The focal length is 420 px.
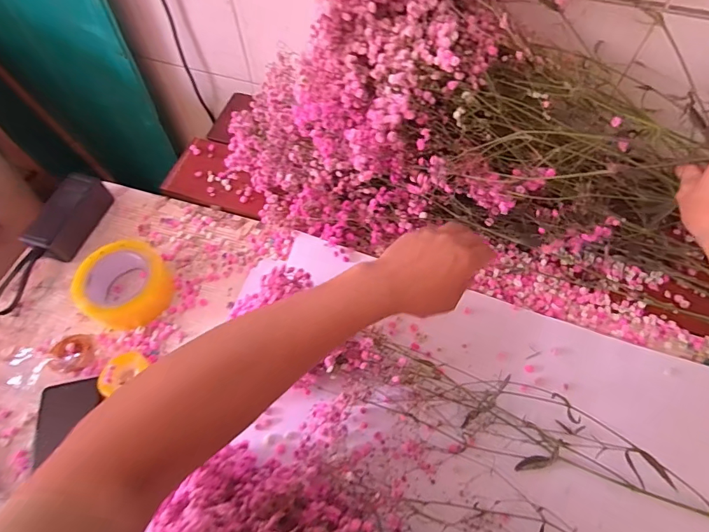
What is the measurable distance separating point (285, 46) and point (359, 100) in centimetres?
25.3

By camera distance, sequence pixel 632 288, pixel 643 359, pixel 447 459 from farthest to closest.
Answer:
pixel 632 288
pixel 643 359
pixel 447 459

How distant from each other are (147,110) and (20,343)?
60.4 cm

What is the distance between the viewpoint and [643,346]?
0.551 metres

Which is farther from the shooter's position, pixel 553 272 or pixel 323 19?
pixel 553 272

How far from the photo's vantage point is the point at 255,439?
1.637ft

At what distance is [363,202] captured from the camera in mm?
612

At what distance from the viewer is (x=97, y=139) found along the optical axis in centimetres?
111.7

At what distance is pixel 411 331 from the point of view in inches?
21.90

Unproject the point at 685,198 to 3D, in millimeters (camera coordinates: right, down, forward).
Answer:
(299, -61, 383)

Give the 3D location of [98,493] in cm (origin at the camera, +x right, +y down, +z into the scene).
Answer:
(-13.9, 12.3, 23.0)

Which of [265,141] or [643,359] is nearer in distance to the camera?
[643,359]

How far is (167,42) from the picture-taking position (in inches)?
31.52

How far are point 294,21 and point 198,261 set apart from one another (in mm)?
410

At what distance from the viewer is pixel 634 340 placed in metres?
0.555

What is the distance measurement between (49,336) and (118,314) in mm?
110

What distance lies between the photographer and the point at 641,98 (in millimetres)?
523

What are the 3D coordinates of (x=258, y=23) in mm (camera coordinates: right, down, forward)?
(-163, -411, 719)

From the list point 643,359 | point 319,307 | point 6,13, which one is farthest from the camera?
point 6,13

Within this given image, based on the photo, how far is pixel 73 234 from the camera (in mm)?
646

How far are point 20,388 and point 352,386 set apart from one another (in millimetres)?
434

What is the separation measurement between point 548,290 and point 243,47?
0.660 metres
